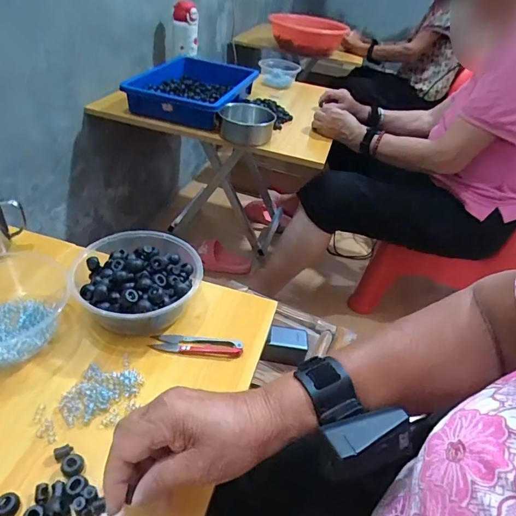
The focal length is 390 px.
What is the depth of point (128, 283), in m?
0.44
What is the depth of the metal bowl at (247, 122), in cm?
90.8
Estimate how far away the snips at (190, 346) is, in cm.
44.4
